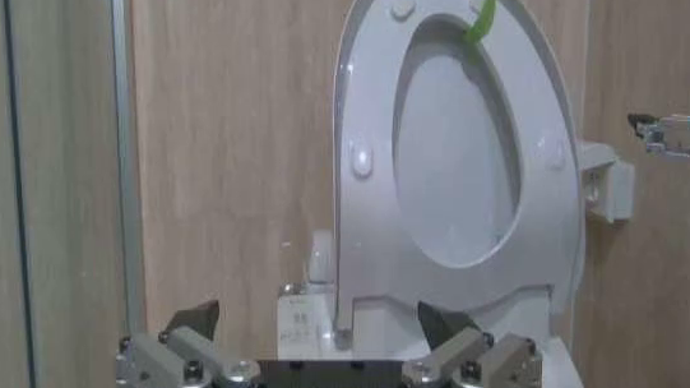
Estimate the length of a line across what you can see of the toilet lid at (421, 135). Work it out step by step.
Physical size ~ 37.6 cm
Opposite edges: (334, 138), (573, 131)
Apparent size = sqrt((573 - 334)**2 + (138 - 131)**2) = 239 px
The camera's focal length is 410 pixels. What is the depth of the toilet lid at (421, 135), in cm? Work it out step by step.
Depth = focal length * physical size / apparent size = 410 * 37.6 / 239 = 64.5 cm
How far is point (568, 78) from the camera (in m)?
0.958
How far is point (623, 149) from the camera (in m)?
0.920
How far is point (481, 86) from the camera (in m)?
0.701
